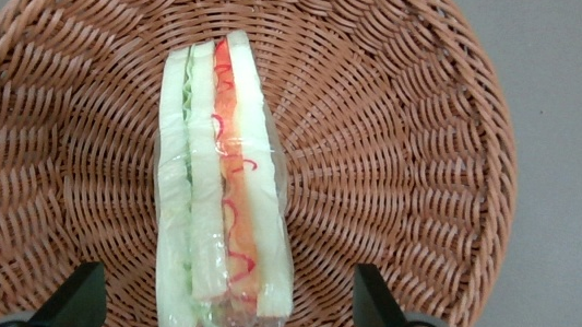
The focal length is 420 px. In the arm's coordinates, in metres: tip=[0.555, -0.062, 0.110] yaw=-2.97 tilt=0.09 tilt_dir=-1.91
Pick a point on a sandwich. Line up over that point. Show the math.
Sandwich: pixel (223, 206)
Spot straight below the gripper: (232, 270)
Error right in the image ≈ -0.004 m
Error up in the image ≈ 0.026 m
Image right, in the arm's axes = (cos(yaw), sin(yaw)) = (cos(-2.97), sin(-2.97)) = (-0.985, -0.171)
Image up, in the arm's axes = (-sin(yaw), cos(yaw)) = (0.171, -0.985)
Move = error right * image right + error up * image up = -0.004 * (-0.985, -0.171) + 0.026 * (0.171, -0.985) = (0.008, -0.025) m
Goal = tip + move = (0.555, -0.062) + (0.008, -0.025) = (0.563, -0.087) m
Distance to move = sqrt(0.008^2 + (-0.025)^2) = 0.026 m
Lined up to begin with (within 0.02 m)? 0.026 >= 0.02, so no
